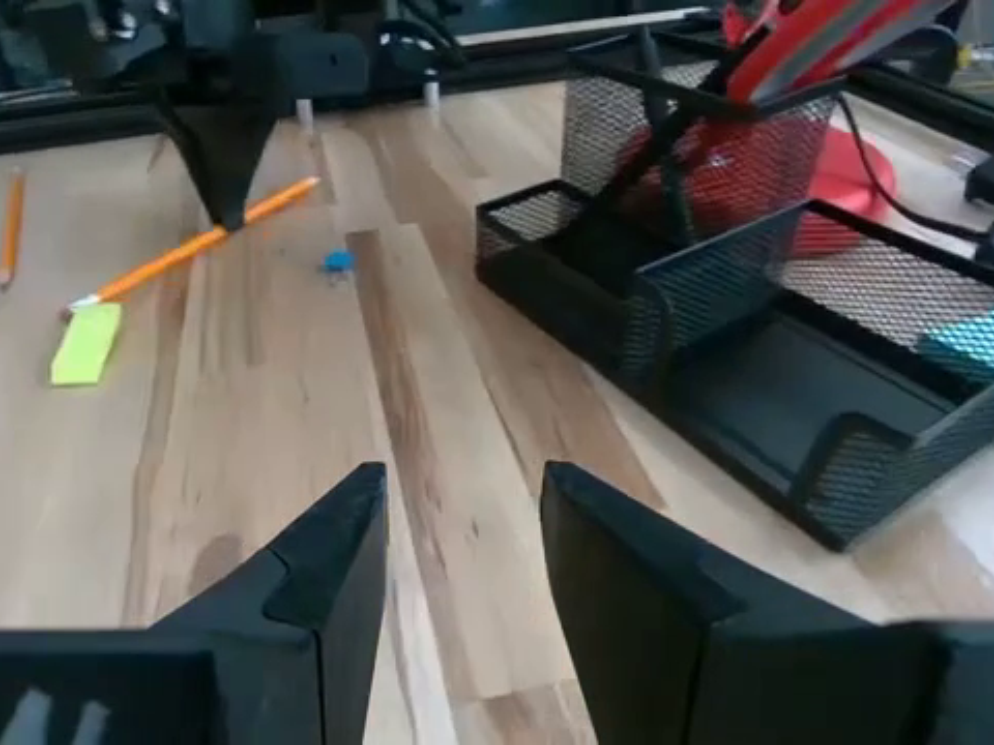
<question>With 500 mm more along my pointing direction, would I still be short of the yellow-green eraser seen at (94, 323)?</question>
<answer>no</answer>
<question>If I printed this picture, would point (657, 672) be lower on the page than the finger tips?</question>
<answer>Yes.</answer>
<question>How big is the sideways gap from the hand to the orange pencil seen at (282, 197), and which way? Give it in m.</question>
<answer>It comes to 0.091 m left.</answer>
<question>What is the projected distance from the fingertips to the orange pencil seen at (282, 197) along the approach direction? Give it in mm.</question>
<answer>345 mm in the pointing direction.</answer>
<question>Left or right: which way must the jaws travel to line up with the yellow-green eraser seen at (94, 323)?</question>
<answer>Looks like left.</answer>
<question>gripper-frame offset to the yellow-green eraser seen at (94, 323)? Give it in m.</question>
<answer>Move 0.168 m left, 0.039 m down and 0.225 m forward.</answer>
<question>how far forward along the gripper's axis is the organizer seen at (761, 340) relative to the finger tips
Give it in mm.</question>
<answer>Around 180 mm forward.</answer>
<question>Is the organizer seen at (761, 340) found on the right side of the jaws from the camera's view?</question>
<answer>yes</answer>
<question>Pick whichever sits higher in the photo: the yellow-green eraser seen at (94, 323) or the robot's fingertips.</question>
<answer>The yellow-green eraser seen at (94, 323) is higher in the photo.</answer>
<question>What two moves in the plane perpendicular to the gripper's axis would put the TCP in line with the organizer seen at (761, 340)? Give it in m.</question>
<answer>In gripper coordinates, pointing the fingers straight at the organizer seen at (761, 340) calls for a shift of 0.142 m right and 0.033 m down.</answer>
